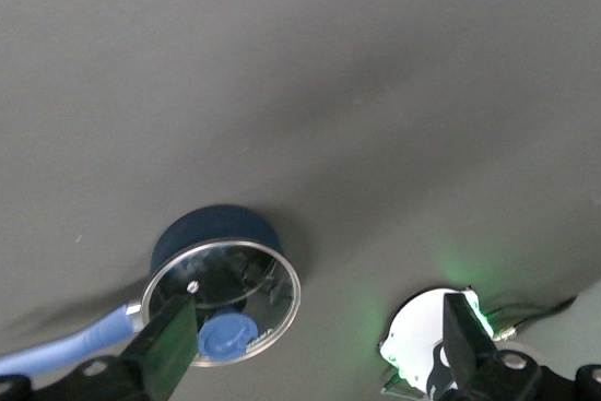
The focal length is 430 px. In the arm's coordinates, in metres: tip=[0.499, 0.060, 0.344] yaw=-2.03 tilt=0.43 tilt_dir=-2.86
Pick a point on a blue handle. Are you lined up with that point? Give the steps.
Blue handle: at (107, 331)
Where the gripper would land: (243, 101)
Gap right in the picture ≈ -0.172 m
Gap up in the picture ≈ -0.212 m
Picture right, in the arm's axes = (cos(yaw), sin(yaw)) = (cos(-2.03), sin(-2.03)) = (-0.443, -0.896)
Picture up, in the arm's axes = (-sin(yaw), cos(yaw)) = (0.896, -0.443)
Move = gap right × picture right + gap up × picture up = -0.172 × (-0.443, -0.896) + (-0.212) × (0.896, -0.443) = (-0.114, 0.248) m
Target = tip + move = (0.499, 0.060) + (-0.114, 0.248) = (0.385, 0.308) m
Distance to move = √((-0.114)² + 0.248²) = 0.273 m
Lined up (within 0.02 m)? 0.273 ≥ 0.02, so no
